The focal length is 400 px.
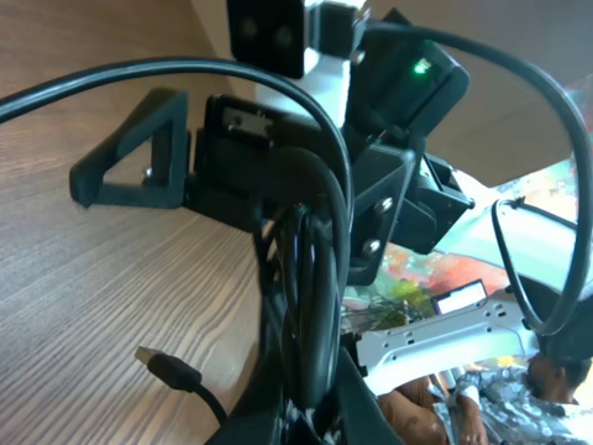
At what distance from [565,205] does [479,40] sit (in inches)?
75.91

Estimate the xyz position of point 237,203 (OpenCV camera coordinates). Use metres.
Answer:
(-0.032, -0.011, 0.225)

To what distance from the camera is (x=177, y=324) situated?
45.7cm

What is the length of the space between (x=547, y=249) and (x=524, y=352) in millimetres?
143

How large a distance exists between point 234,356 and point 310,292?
0.486 m

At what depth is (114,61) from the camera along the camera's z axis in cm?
52.9

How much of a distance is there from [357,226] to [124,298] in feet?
0.998

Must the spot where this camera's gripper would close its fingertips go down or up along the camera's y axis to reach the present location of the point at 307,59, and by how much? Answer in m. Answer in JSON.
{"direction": "up", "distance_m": 0.109}

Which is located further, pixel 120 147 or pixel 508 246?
pixel 508 246

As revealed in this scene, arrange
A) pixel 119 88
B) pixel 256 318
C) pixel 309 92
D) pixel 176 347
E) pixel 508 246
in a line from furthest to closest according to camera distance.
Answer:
pixel 256 318 → pixel 119 88 → pixel 176 347 → pixel 508 246 → pixel 309 92

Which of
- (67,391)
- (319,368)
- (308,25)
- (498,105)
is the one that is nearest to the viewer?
(319,368)

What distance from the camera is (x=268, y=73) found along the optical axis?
18.1cm

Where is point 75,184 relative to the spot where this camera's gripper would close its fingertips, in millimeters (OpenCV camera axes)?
(-91, -49, 68)

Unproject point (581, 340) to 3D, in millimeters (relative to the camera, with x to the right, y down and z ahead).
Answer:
(286, 119, 389)

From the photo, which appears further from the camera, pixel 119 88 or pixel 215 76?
pixel 215 76

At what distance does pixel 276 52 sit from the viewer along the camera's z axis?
0.608 ft

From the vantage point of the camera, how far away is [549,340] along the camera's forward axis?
402 millimetres

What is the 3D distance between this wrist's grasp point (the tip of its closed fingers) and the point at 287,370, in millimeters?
17

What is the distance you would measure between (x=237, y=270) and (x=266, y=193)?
0.428 m

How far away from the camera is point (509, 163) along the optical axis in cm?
86.8

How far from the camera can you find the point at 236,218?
0.227m

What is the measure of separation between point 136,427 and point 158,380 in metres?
0.051

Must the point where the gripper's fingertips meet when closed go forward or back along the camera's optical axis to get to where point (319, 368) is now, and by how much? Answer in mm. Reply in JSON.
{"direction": "back", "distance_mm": 18}

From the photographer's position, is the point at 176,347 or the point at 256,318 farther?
the point at 256,318

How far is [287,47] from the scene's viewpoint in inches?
7.15

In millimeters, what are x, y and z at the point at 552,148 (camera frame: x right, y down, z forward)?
(557, -160, 845)

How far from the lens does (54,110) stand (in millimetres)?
404
